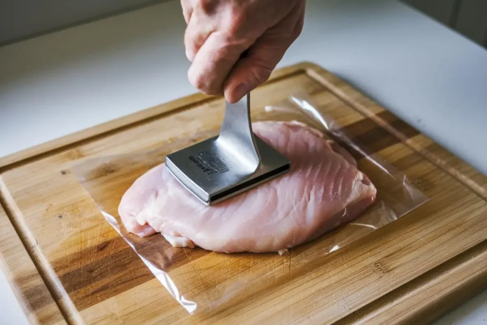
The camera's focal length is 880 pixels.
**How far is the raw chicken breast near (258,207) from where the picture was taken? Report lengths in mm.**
663

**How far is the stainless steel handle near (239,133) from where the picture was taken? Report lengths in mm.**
694

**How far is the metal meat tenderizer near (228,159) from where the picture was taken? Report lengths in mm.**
698

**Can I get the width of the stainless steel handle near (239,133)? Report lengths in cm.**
2.9

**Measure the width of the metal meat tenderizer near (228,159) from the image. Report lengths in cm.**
7.4

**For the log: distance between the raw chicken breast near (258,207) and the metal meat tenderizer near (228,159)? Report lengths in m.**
0.056

